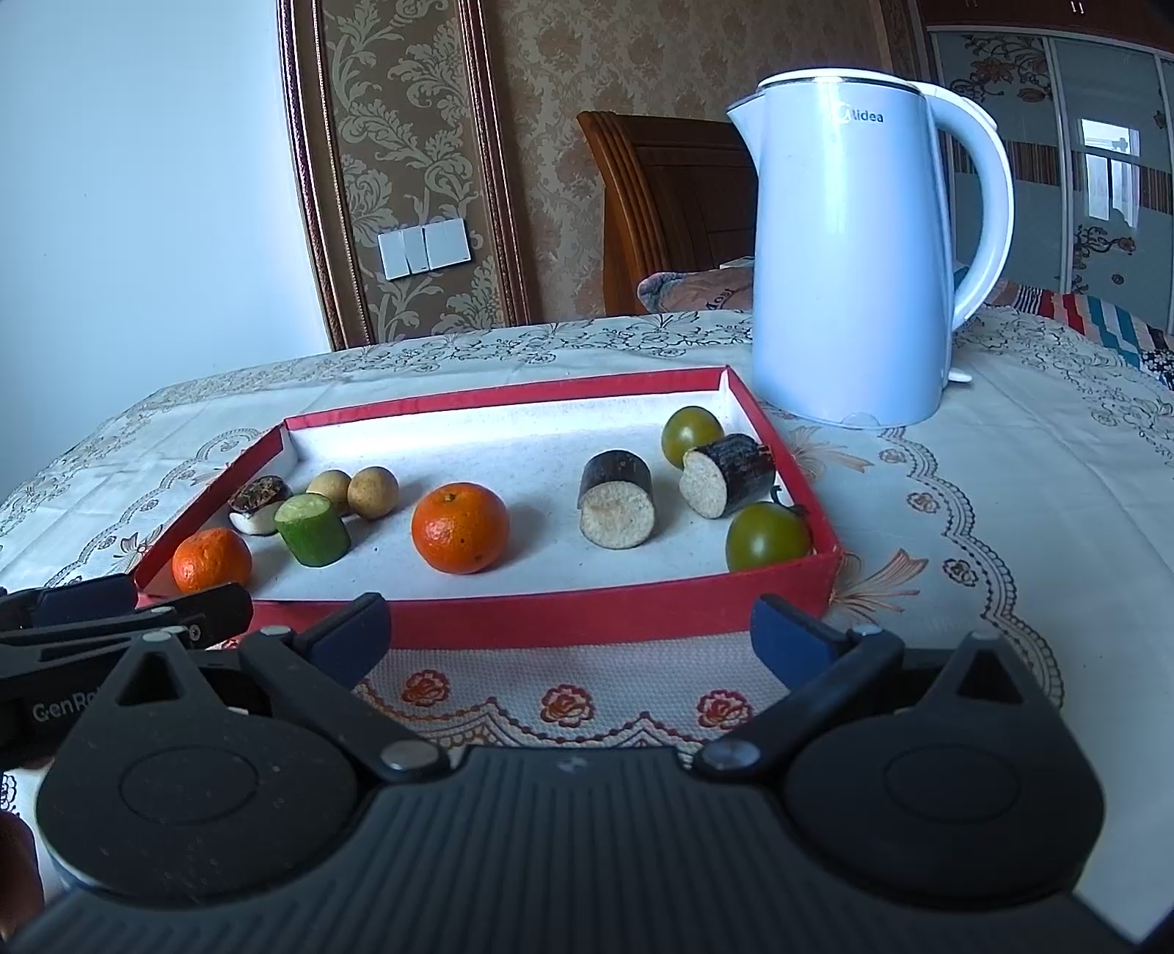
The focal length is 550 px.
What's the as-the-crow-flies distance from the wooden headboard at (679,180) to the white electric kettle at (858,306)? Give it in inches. 41.9
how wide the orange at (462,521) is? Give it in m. 0.044
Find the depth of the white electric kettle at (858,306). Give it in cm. 30.0
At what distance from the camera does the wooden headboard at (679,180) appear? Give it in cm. 118.4
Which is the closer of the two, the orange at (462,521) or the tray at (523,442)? orange
